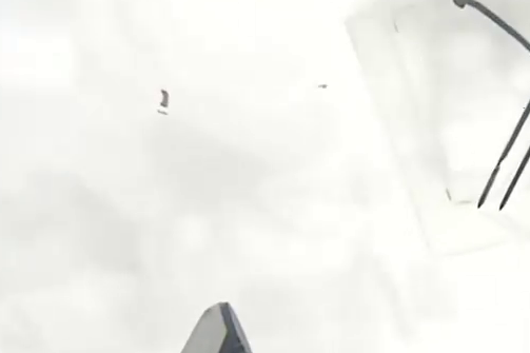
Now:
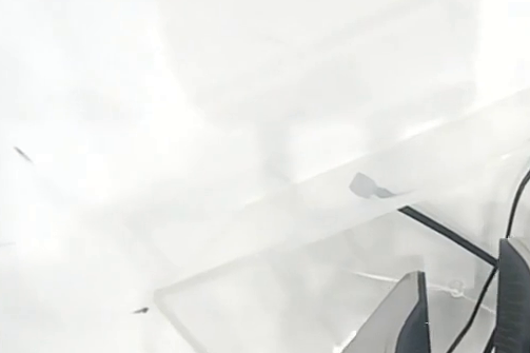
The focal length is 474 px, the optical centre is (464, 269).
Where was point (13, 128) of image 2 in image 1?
out of view
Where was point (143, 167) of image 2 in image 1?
out of view
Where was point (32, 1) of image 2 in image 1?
out of view
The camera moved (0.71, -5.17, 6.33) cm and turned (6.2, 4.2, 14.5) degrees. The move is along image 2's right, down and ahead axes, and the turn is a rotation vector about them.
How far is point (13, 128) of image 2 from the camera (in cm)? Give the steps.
Same point in image 1: out of view, so can't triangulate
Estimated depth ≈ 11.2 cm
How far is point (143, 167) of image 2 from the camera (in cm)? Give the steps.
Same point in image 1: out of view, so can't triangulate
Estimated depth ≈ 11.8 cm
